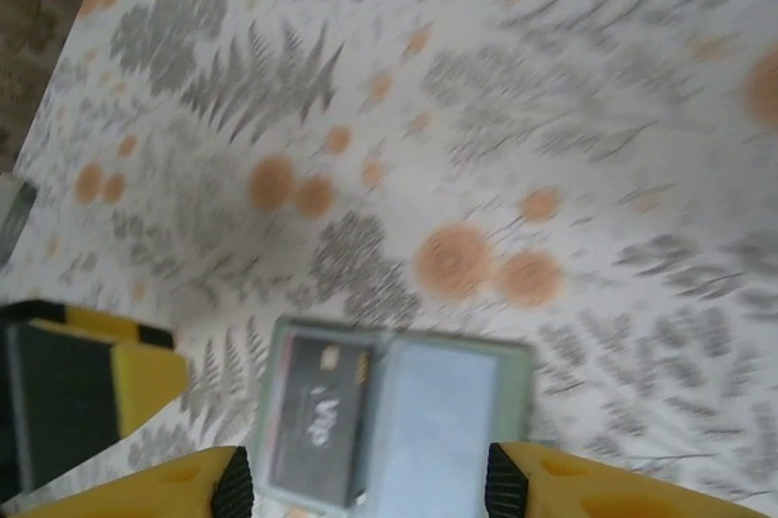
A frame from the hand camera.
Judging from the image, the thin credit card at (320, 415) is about 0.084 m long.
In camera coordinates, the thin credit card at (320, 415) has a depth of 0.300 m.
